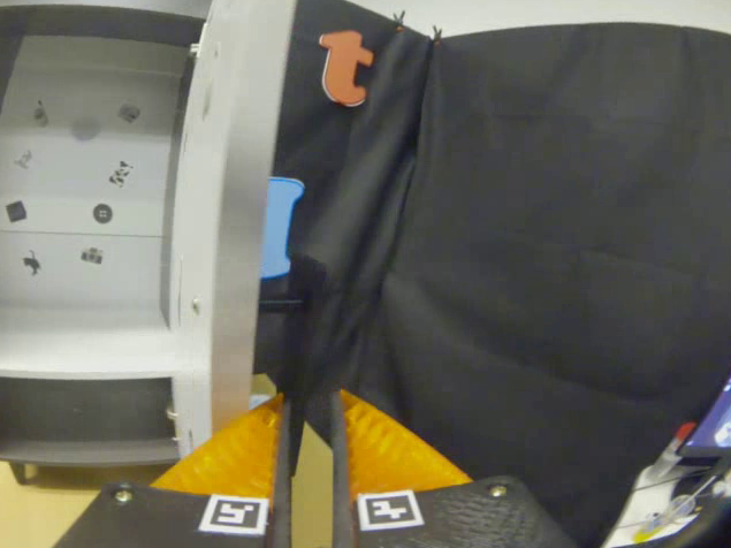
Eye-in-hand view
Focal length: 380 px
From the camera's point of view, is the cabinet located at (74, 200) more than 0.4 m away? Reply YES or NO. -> YES.
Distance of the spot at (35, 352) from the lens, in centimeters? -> 37.7 cm.
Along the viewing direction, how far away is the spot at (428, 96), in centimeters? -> 114.6 cm.
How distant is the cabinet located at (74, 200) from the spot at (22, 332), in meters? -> 0.308 m.
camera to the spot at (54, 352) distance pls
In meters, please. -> 0.398 m.
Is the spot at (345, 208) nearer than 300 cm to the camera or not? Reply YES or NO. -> YES.
